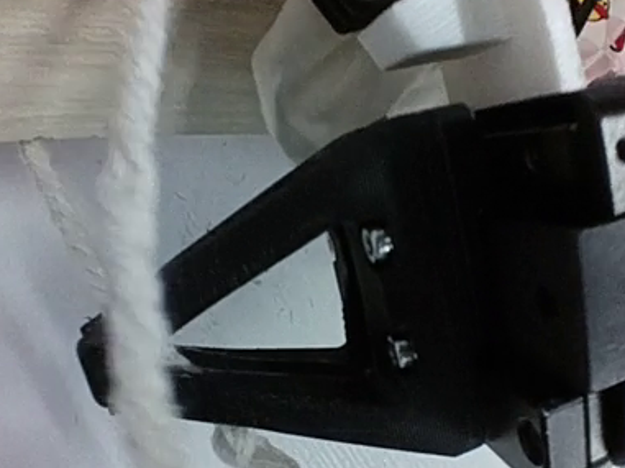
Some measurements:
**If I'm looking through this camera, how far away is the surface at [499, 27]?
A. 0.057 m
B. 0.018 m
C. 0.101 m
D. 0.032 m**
C

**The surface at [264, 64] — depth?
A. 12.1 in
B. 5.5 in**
B

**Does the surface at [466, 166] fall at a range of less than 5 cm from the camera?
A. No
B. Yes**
A

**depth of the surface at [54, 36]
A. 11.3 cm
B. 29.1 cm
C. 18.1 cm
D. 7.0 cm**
A

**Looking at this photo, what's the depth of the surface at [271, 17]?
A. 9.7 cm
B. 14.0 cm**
B

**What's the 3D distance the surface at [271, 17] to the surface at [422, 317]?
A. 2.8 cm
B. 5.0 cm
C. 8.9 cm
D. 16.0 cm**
C

